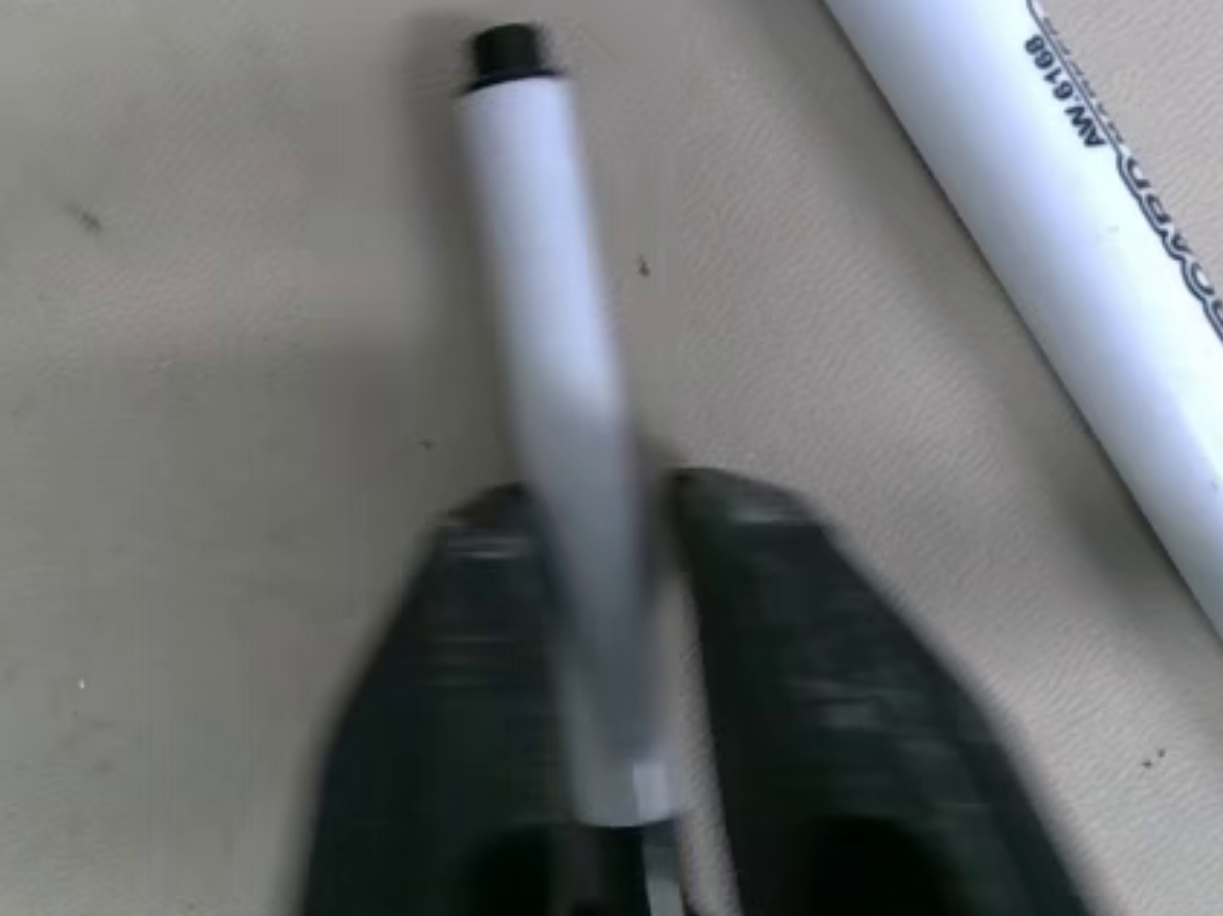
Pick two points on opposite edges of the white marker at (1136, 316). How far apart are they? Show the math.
Real span ≈ 1.4 cm
Opposite edges: (1055, 367), (1205, 273)
Span in the image = √((1205 − 1055)² + (367 − 273)²) = 177 px
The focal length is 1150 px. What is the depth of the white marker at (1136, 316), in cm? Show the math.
Depth = focal length × real span / span in the image = 1150 × 1.4 / 177 = 9.1 cm
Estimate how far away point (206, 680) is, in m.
0.114
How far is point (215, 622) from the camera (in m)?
0.114
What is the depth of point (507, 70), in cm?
10.2
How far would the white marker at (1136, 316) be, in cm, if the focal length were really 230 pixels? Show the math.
Depth = focal length × real span / span in the image = 230 × 1.4 / 177 = 1.8 cm
